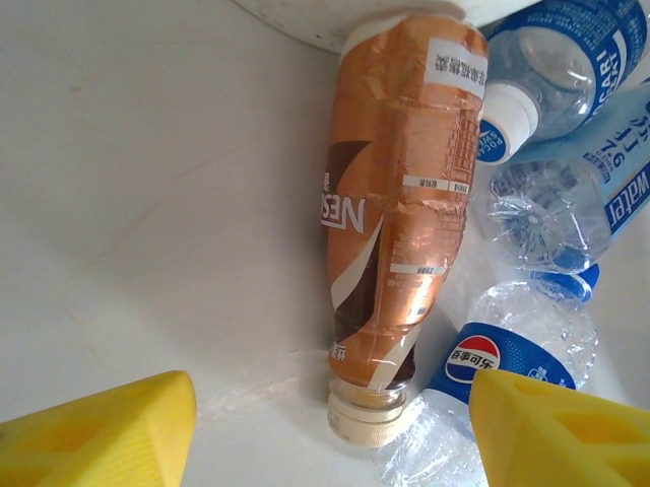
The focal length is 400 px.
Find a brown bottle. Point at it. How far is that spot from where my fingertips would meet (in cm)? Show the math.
Where the fingertips would meet: at (332, 391), depth ≈ 9.4 cm
Brown bottle: at (401, 203), depth ≈ 13.6 cm
Ahead = object depth − fingertip depth = 13.6 − 9.4 = 4.2 cm
Right of the fingertips ≈ 2.4 cm
Down from the fingertips ≈ -4.8 cm
Straight-line distance = √(ahead² + right² + down²) = √(4.2² + 2.4² + (-4.8)²) = 6.8 cm
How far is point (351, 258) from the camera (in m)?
0.145
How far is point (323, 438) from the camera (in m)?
0.186
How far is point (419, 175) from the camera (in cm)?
13.4
